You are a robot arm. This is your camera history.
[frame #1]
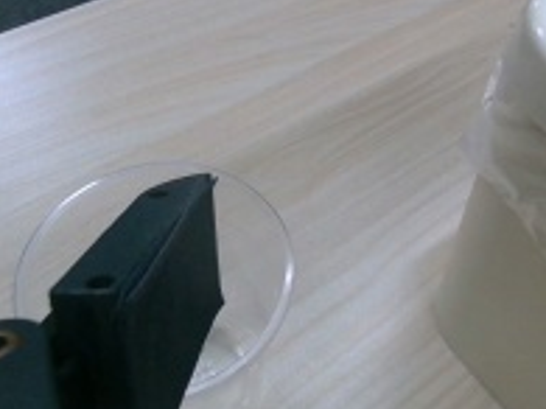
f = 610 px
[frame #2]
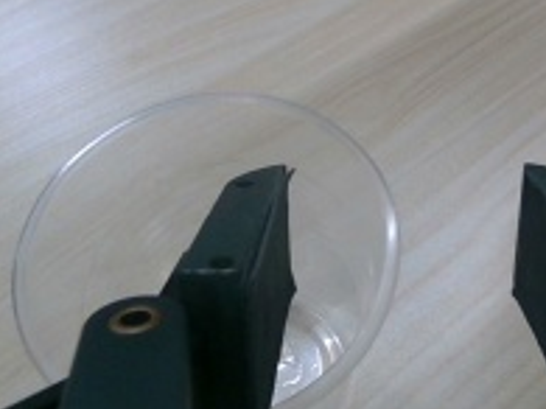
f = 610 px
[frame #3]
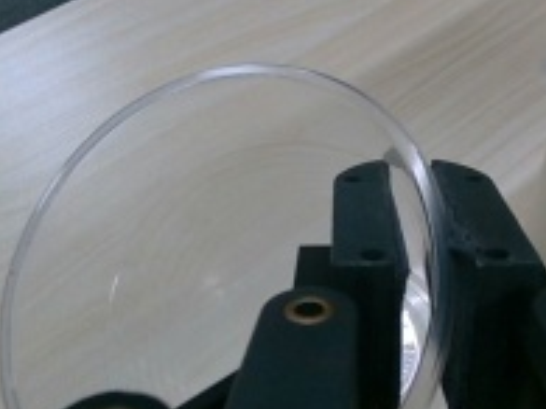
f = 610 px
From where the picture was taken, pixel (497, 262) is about 8 centimeters away.
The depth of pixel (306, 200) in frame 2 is 23 centimeters.
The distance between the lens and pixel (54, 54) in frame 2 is 28 centimeters.
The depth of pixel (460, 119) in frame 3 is 28 centimeters.
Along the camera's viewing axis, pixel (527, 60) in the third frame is 29 centimeters out.
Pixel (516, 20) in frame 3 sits 31 centimeters from the camera.
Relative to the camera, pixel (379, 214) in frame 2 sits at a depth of 22 centimeters.
